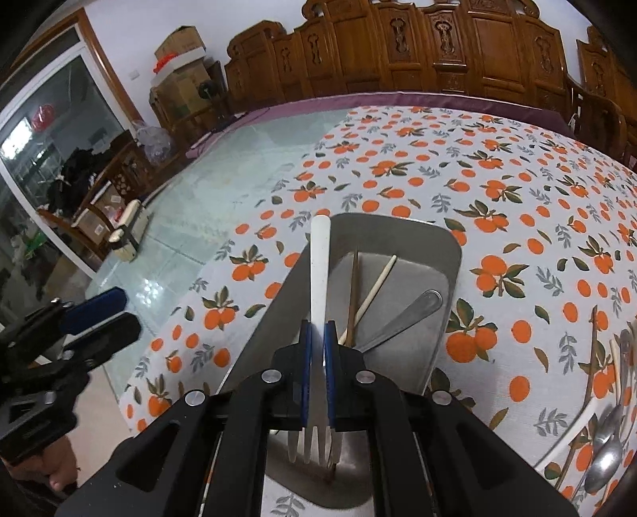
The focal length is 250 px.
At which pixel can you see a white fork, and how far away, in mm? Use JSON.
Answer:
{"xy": [319, 278], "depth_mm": 116}

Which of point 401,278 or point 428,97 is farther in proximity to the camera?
point 428,97

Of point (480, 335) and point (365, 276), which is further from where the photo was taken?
point (365, 276)

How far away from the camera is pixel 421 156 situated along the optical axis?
1.064 feet

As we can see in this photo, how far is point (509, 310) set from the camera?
16.1 centimetres

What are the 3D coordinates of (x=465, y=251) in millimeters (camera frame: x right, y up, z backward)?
(146, 17, -211)

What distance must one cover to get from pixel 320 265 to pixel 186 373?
21.7 centimetres

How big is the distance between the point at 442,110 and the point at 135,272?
75.7cm

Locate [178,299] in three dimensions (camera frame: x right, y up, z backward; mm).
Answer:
(-200, -44, -312)

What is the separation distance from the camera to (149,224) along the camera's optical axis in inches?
20.78

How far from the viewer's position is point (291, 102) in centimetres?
126.0

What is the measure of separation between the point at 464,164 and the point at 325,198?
0.212 m

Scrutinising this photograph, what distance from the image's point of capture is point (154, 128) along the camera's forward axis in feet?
4.190

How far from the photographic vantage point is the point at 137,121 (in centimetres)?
128.5

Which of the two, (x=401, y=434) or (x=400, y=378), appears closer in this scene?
(x=401, y=434)

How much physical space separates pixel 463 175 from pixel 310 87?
1281 mm

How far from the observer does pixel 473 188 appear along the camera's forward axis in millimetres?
254

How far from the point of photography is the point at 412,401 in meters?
0.070
